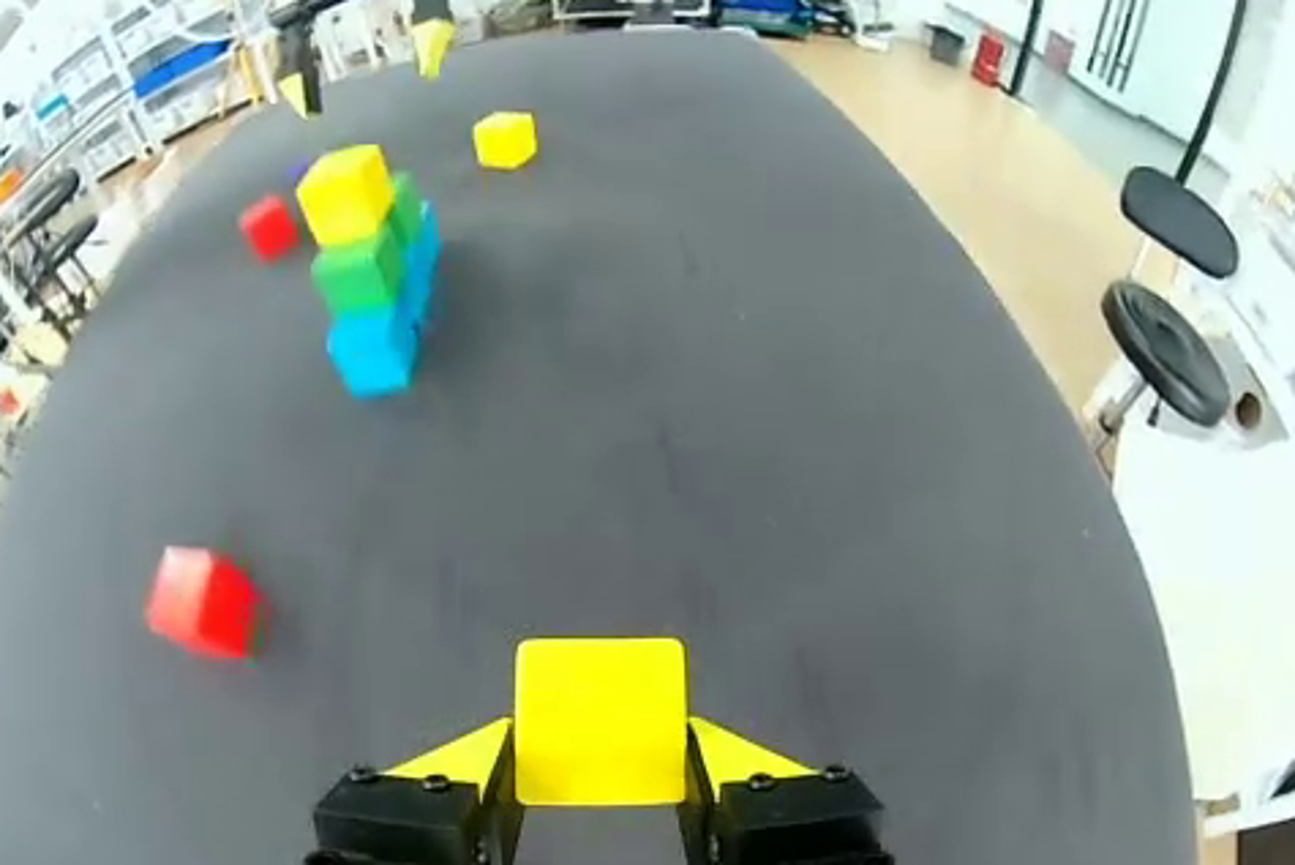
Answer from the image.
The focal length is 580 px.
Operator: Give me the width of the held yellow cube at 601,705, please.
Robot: Approx. 3.2 cm.
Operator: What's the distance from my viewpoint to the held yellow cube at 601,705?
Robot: Approx. 10.4 cm.
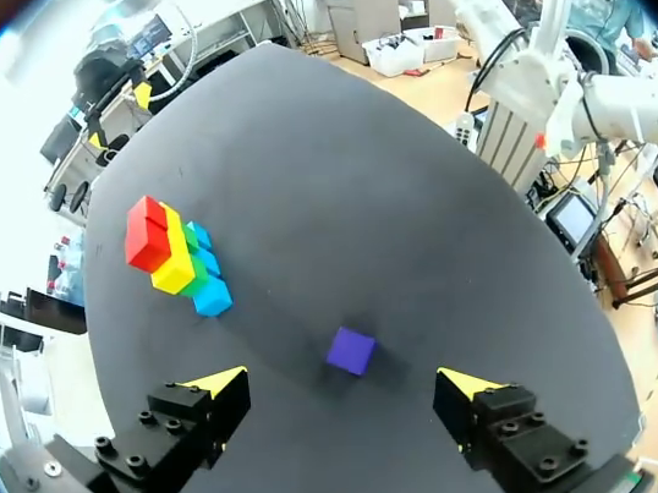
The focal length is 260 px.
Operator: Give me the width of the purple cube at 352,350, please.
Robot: Approx. 3.1 cm.
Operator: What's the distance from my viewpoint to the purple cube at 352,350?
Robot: Approx. 19.5 cm.
